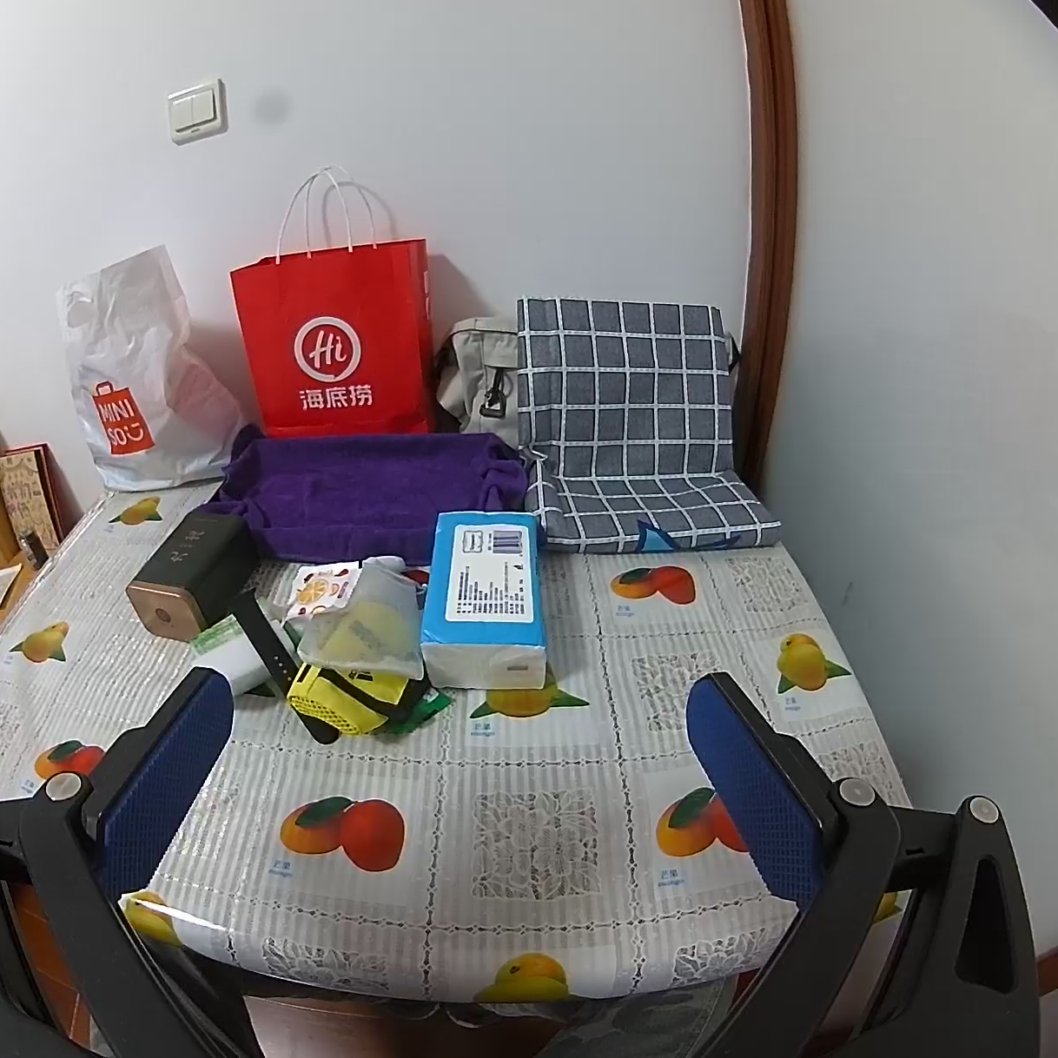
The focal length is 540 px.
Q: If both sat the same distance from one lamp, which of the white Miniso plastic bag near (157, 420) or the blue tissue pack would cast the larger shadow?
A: the white Miniso plastic bag
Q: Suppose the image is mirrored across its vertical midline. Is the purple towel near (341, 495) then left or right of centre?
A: right
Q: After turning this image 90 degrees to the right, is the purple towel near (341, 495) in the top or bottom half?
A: top
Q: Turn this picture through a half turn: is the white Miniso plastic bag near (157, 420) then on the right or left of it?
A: right
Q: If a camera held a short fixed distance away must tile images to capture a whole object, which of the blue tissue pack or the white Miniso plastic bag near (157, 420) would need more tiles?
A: the white Miniso plastic bag
